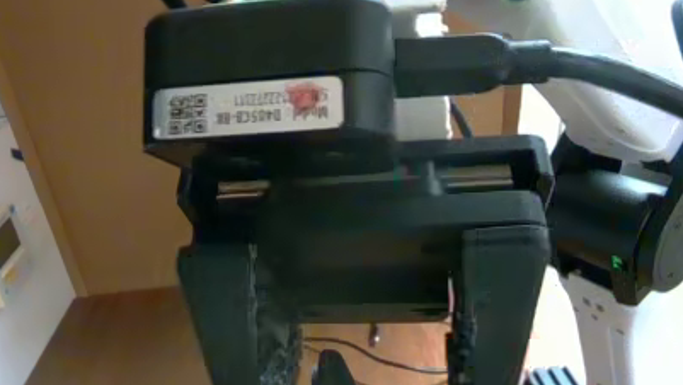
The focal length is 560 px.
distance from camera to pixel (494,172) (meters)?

It's 0.14 meters away.

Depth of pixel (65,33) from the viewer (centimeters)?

The depth is 84 centimeters.

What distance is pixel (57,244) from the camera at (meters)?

1.00 meters.

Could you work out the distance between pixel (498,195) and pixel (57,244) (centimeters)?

Straight line: 104 centimeters.

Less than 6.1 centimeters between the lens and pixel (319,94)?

no

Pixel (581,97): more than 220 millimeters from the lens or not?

yes

